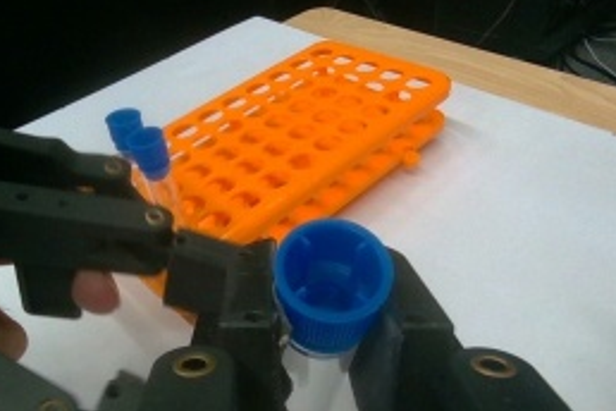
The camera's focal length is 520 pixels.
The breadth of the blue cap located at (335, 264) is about 1.8 cm.
